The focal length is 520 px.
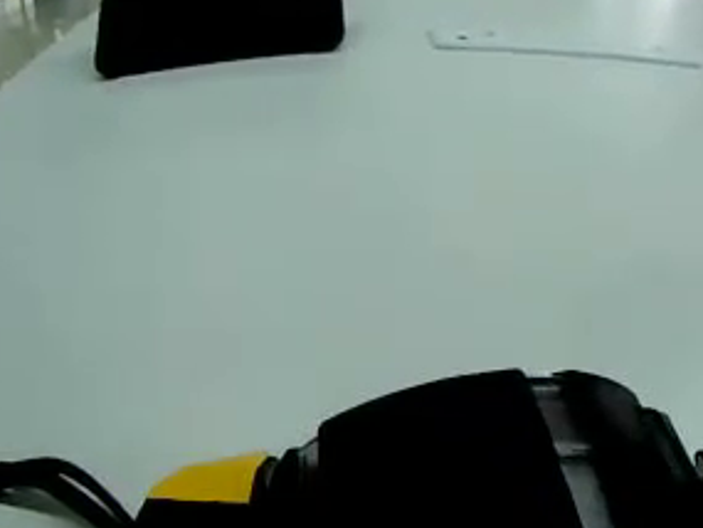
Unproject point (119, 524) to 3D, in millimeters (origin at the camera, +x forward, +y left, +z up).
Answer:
(131, 74, -76)

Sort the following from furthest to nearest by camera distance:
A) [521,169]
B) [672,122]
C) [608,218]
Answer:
[672,122], [521,169], [608,218]

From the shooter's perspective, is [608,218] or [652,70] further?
[652,70]

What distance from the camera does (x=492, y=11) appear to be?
22.25 inches

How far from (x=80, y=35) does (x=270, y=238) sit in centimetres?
50.4

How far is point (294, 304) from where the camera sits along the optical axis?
0.217m

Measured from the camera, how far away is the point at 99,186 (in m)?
0.290

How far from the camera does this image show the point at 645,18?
0.611m

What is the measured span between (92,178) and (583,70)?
417mm

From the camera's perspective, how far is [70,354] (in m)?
0.199

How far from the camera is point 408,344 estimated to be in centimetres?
19.9

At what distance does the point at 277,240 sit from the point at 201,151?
10.6 cm

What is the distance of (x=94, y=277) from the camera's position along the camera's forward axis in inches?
9.15

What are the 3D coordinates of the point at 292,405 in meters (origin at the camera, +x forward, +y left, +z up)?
(0.181, 0.023, -0.050)

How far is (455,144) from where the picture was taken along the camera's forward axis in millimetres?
312

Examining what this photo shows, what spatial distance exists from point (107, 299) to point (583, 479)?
21.3cm

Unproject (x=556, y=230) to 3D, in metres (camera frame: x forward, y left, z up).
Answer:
(0.246, -0.101, 0.016)

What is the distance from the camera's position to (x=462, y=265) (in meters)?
0.231

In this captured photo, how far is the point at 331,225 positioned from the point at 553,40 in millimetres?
381

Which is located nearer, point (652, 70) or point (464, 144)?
point (464, 144)

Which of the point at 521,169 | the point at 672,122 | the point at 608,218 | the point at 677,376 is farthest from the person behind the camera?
the point at 672,122

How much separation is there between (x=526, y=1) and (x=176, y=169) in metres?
0.559

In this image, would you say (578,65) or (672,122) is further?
(578,65)
